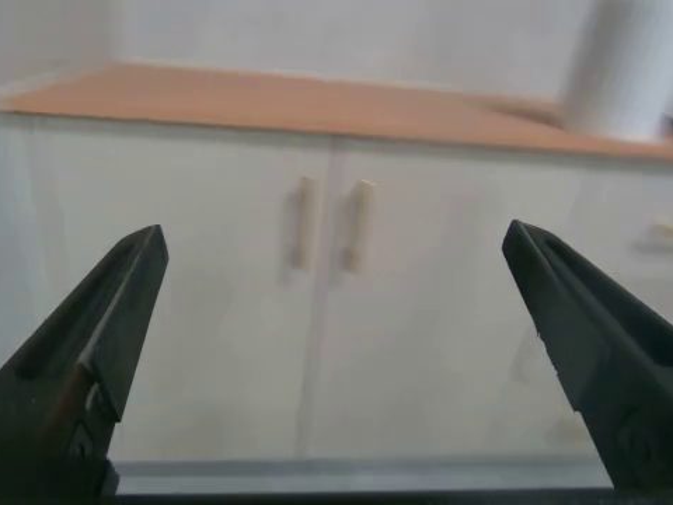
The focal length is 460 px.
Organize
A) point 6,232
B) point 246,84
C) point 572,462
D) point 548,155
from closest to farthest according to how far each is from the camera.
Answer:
1. point 6,232
2. point 548,155
3. point 246,84
4. point 572,462

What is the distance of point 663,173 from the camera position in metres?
0.761

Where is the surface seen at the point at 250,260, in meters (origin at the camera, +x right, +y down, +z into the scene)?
(-0.133, 0.012, 0.687)

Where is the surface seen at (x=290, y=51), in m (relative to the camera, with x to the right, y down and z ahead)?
(-0.113, -0.488, 1.098)

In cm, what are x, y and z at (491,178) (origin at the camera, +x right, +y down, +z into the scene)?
(23.1, -11.1, 70.3)

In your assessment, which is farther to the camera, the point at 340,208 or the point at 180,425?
the point at 180,425

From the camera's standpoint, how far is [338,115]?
2.032 feet

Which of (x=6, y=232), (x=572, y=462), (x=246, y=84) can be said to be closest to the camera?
(x=6, y=232)

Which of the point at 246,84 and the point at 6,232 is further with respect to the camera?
the point at 246,84

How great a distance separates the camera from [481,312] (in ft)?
2.705

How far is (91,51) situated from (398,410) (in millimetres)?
899

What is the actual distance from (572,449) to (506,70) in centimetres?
95.5

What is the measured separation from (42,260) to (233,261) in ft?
0.898

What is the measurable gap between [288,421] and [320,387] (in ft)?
0.329

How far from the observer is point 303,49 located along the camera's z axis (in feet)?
3.617

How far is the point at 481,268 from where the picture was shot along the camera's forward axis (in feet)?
2.557

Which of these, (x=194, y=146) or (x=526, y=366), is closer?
(x=194, y=146)

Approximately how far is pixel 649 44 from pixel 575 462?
921mm

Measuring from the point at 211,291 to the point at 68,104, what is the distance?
32.2 cm

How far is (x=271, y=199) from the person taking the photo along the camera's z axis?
2.122 ft

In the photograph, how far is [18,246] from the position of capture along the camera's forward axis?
0.588m

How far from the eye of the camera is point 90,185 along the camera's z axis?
0.587 meters

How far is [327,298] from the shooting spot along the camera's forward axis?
29.38 inches
